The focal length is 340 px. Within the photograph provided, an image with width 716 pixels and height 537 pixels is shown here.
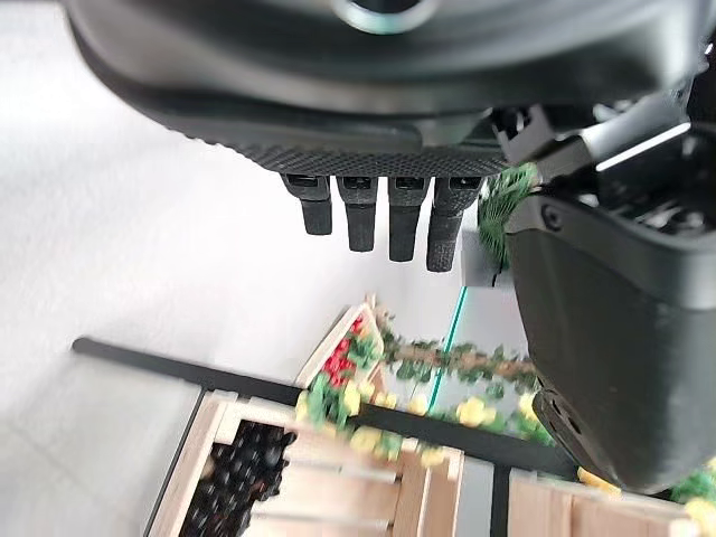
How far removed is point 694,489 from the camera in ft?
0.801

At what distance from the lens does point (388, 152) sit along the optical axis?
69 millimetres

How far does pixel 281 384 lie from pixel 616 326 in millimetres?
384

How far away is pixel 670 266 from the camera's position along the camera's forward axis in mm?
49

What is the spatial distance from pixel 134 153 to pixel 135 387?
44.1cm

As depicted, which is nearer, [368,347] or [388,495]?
[388,495]

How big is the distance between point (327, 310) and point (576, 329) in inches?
46.93

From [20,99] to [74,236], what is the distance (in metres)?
0.206

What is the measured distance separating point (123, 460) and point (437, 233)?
2.605 feet

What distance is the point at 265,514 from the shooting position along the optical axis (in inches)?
17.64

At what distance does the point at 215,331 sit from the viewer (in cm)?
81.1

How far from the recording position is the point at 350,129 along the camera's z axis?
0.060 meters

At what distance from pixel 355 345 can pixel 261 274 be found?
0.440m

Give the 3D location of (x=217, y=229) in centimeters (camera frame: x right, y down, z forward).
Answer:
(-37.5, -11.8, 79.3)

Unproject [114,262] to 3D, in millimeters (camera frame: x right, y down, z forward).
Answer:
(-472, -32, 606)

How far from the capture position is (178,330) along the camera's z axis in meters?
0.724

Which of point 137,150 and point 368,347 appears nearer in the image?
point 137,150

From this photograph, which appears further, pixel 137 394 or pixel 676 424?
pixel 137 394

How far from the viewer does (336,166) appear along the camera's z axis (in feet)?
0.277

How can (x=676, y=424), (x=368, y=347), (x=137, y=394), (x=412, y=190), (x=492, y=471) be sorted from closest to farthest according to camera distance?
(x=676, y=424), (x=412, y=190), (x=492, y=471), (x=137, y=394), (x=368, y=347)

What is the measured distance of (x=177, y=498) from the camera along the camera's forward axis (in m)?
0.321

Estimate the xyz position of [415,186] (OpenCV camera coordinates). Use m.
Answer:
(0.012, -0.031, 0.110)

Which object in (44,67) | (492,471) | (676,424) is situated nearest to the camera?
(676,424)
